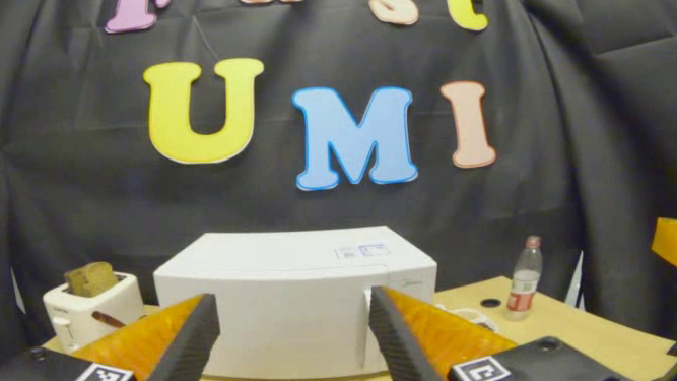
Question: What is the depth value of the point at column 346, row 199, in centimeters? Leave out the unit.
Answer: 92.8

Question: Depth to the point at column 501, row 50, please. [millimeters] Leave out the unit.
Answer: 1037

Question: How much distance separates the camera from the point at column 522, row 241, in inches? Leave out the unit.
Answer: 38.9

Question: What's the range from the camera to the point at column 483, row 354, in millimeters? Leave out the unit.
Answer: 86

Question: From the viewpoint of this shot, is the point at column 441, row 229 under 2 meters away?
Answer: yes

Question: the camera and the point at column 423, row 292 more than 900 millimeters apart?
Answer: no

